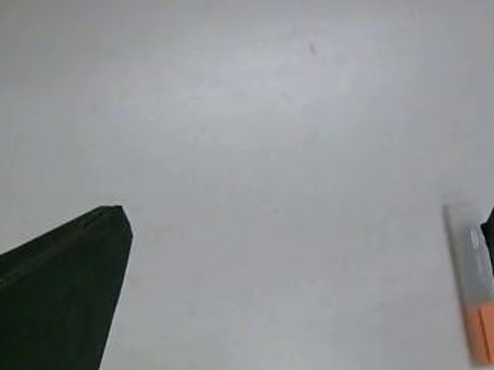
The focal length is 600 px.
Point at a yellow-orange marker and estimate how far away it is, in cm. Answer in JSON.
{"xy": [477, 294], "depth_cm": 41.9}
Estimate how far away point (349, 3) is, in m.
0.413
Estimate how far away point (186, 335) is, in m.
0.356
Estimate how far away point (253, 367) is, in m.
0.369
